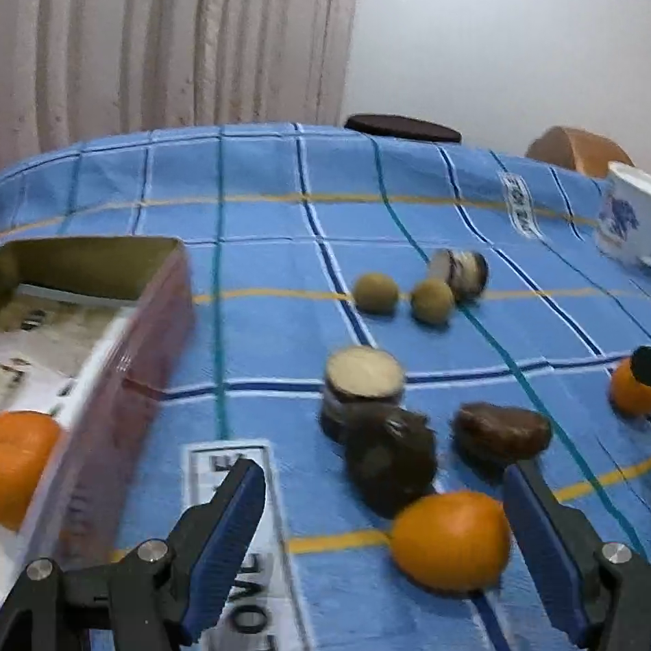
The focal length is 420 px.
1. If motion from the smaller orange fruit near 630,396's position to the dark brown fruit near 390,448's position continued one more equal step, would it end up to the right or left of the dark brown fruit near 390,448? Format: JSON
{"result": "left"}
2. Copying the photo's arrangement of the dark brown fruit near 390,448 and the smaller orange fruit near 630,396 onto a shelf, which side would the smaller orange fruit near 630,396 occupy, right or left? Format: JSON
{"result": "right"}
